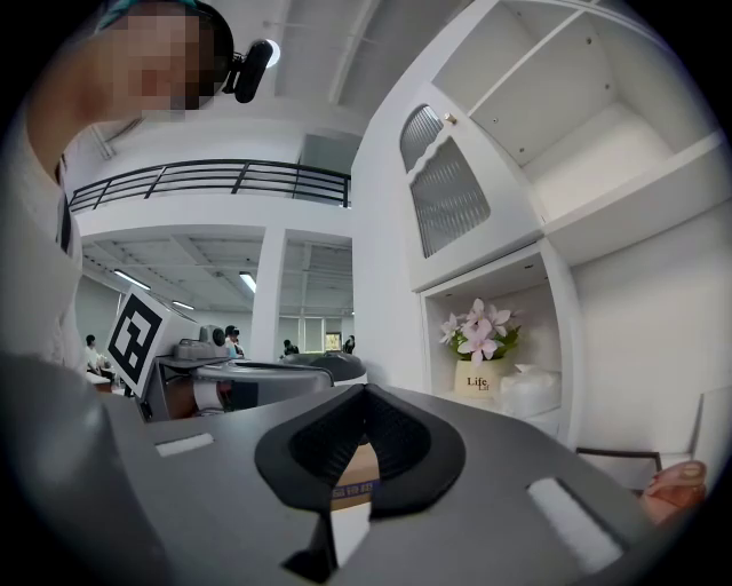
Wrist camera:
pot pixel = (x=479, y=374)
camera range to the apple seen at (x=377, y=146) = No apple in this image
